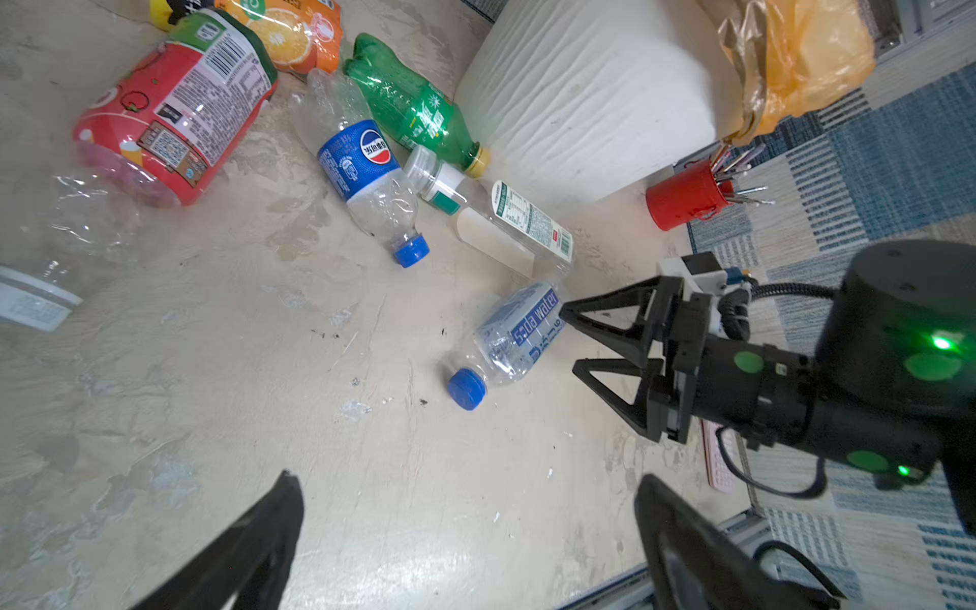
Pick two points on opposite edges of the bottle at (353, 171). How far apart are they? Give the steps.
True size ≈ 5.3 cm
Opposite edges: (332, 183), (391, 152)
Size in pixels = sqrt((391 - 332)^2 + (183 - 152)^2) = 67 px
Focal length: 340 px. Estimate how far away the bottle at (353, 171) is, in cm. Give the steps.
Distance from the camera = focal length * true size / size in pixels = 340 * 5.3 / 67 = 26.9 cm
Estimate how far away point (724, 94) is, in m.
0.249
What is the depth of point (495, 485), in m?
0.325
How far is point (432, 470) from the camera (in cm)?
29.5
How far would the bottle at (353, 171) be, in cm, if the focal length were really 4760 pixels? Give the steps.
Distance from the camera = focal length * true size / size in pixels = 4760 * 5.3 / 67 = 376.5 cm
